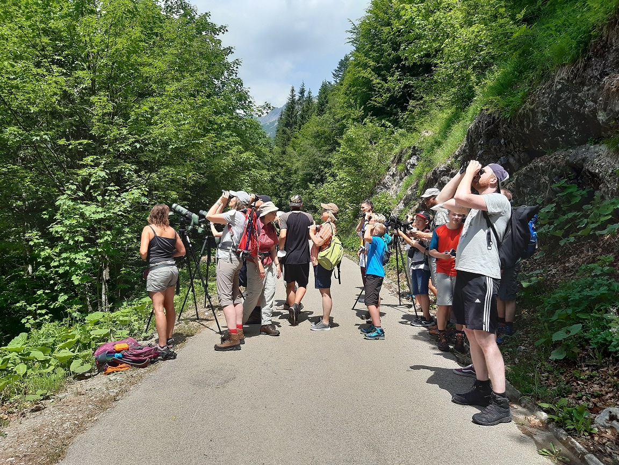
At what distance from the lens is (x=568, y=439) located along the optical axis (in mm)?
2980

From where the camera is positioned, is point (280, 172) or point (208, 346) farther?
point (280, 172)

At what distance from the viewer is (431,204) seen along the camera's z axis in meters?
5.89

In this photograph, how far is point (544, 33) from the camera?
7.41m

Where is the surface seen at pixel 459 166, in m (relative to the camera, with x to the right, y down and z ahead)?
(4.06, -1.79, 9.87)

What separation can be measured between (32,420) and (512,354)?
542 centimetres

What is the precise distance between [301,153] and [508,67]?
3981cm

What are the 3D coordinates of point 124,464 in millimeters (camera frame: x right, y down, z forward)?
(-1414, 1771, 2787)

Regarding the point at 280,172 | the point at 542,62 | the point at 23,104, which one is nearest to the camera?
the point at 542,62

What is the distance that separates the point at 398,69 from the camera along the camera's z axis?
80.1 ft

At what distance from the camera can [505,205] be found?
345cm

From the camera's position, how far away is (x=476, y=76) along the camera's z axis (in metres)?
10.1

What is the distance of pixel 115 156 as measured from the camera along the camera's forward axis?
11469mm

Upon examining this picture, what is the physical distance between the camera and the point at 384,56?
24.5m

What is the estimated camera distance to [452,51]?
9664mm

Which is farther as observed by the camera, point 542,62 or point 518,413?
point 542,62

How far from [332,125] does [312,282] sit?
32.9 meters

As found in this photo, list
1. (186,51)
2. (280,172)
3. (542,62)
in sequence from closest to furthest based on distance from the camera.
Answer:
1. (542,62)
2. (186,51)
3. (280,172)

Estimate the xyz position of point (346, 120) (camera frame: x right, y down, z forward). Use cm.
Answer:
(293, -887, 2905)

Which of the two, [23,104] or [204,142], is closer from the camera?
[23,104]

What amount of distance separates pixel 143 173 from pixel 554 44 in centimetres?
1106

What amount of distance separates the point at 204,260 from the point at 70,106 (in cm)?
870

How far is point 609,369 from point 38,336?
924 cm
